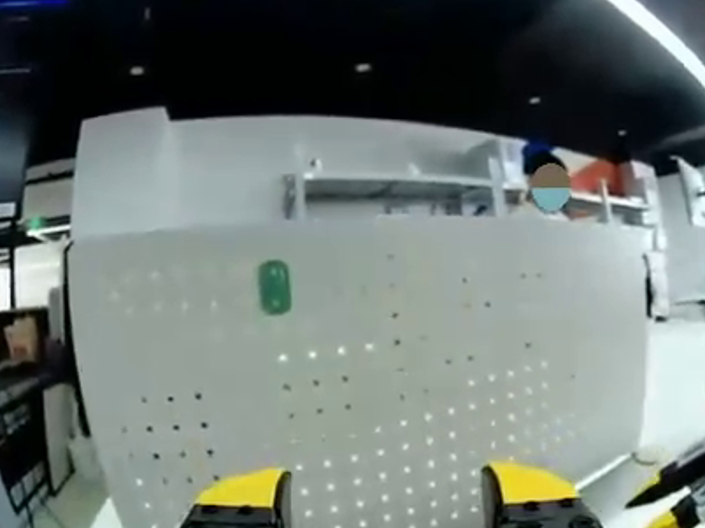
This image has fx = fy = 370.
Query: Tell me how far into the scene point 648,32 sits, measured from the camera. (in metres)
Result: 1.51
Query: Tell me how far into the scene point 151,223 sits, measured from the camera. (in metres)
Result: 2.40
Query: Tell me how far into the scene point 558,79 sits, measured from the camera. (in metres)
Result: 2.54
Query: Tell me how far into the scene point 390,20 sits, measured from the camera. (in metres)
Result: 1.99
